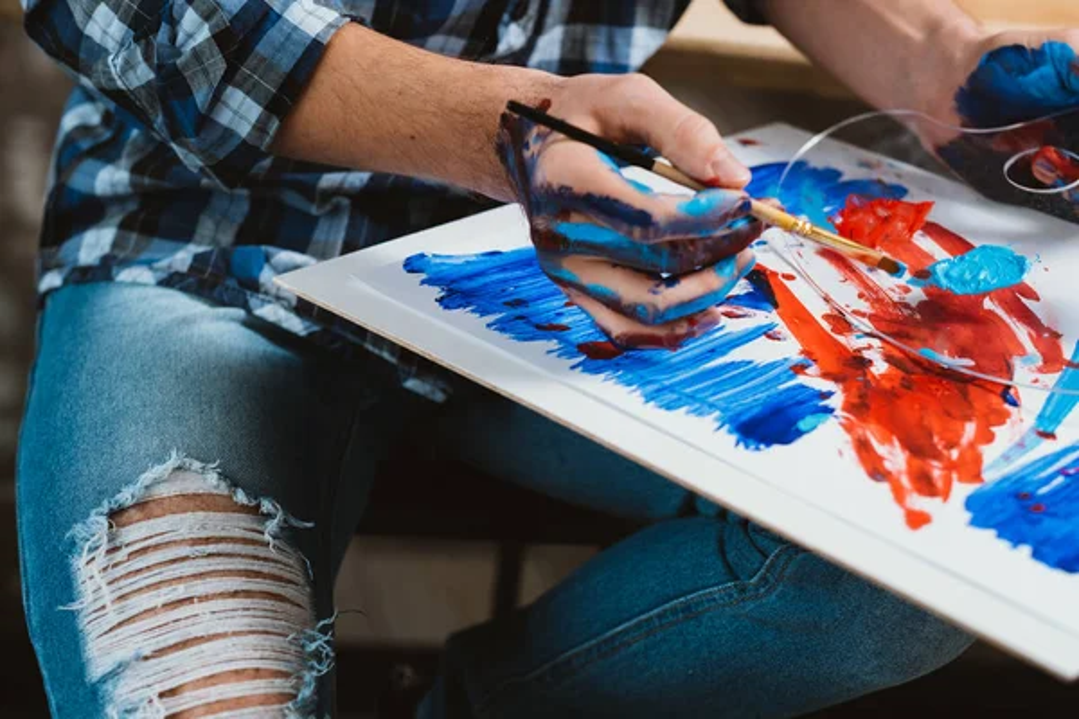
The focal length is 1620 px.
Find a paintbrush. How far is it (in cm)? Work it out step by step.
Position in the image: (693, 184)
Opposite edges: (506, 105), (901, 270)
Apparent size = √((901 - 506)² + (270 - 105)²) = 428 px
Physical size ≈ 17.5 cm
Depth = focal length · physical size / apparent size = 1620 · 17.5 / 428 = 66.2 cm
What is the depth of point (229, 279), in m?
0.825
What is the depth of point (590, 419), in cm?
64.3
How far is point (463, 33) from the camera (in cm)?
84.1
